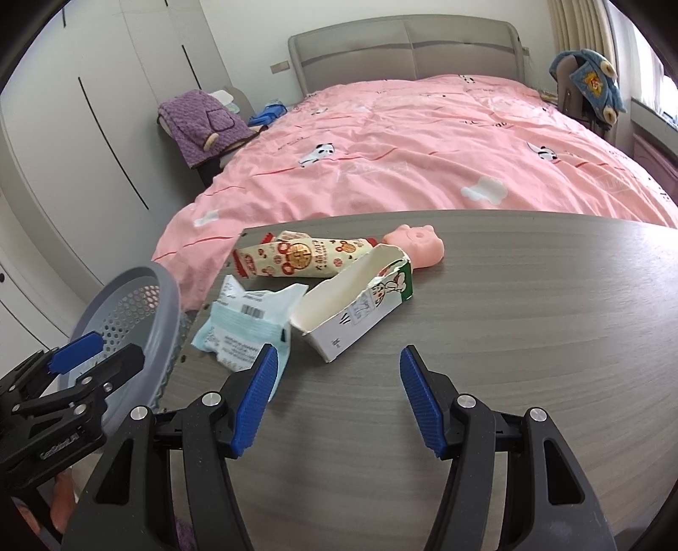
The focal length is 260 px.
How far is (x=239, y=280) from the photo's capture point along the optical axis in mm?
247

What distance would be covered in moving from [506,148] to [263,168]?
0.621m

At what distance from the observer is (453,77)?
1.282 m

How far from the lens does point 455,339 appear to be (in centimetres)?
15.7

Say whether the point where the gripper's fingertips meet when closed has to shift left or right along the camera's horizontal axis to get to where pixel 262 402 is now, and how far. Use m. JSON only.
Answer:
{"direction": "left", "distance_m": 0.032}

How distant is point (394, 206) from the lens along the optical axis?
397 millimetres

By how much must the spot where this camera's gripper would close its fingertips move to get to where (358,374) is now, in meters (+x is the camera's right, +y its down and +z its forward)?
(0.011, 0.021, 0.031)

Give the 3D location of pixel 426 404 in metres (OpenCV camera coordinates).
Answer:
(0.030, 0.042, 0.080)

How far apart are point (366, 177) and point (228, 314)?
39.1cm

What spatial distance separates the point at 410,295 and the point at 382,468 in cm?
12.0

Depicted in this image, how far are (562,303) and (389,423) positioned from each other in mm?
157

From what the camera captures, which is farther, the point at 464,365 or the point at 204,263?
the point at 204,263

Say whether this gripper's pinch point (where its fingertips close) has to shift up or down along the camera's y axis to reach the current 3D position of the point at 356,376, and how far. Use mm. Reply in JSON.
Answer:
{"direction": "down", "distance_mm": 23}

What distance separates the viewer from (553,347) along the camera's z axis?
0.129 meters

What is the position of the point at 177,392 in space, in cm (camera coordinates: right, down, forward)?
(-13.9, 9.4, 17.9)

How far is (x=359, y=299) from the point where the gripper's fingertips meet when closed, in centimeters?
3.8

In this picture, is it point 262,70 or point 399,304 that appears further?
point 262,70

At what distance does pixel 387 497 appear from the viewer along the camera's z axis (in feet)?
0.347

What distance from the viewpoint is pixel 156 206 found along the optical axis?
47.25 inches

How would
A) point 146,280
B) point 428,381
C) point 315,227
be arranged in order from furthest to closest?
point 146,280 → point 315,227 → point 428,381

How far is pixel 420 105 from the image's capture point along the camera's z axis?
0.777 m

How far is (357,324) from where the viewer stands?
16.5 centimetres

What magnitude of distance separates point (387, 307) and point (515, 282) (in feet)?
0.345

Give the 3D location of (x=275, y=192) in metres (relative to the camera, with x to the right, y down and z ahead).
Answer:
(-0.132, -0.188, 0.501)

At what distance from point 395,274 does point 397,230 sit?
47mm

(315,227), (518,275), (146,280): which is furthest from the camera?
(146,280)

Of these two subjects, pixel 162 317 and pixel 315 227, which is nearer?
pixel 162 317
